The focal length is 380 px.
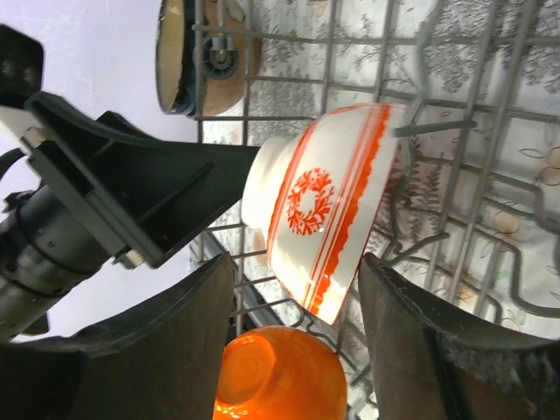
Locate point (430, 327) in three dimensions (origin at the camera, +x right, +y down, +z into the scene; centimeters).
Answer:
(3.0, 2.3, 7.3)

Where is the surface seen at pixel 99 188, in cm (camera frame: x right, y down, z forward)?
(-8.7, -1.0, 18.6)

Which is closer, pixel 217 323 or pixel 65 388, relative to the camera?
pixel 65 388

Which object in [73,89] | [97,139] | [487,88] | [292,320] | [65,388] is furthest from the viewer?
[73,89]

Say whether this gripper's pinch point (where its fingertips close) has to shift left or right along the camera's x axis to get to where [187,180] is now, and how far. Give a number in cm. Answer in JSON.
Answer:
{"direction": "left", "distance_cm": 5.4}

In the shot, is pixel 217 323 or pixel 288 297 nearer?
pixel 217 323

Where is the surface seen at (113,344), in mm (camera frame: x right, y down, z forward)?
(-27, 22, 63)

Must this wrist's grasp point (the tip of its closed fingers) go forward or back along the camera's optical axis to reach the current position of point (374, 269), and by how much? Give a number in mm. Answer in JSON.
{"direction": "back", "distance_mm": 30}

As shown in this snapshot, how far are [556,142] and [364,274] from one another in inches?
3.93

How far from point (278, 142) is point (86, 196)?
10.0cm

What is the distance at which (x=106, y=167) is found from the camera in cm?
19.6

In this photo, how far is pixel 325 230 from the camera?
144 mm

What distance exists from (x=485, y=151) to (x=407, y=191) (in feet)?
0.181

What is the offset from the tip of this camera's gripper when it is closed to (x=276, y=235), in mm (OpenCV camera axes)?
(-7, -9, 15)

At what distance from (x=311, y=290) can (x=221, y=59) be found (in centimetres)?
18.8

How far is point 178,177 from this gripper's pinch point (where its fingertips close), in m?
0.087

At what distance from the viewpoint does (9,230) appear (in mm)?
214

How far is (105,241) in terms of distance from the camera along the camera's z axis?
0.649 ft

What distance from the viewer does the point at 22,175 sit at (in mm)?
572

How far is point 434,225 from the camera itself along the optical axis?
0.209m

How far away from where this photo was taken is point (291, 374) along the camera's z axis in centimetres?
25.7

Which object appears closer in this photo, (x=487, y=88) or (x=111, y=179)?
(x=487, y=88)

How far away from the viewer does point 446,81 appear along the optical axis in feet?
0.631

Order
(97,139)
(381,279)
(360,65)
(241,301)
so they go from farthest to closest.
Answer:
(241,301)
(360,65)
(97,139)
(381,279)

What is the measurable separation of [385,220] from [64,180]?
185mm

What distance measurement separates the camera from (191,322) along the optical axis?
90 millimetres

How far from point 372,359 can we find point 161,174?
0.140m
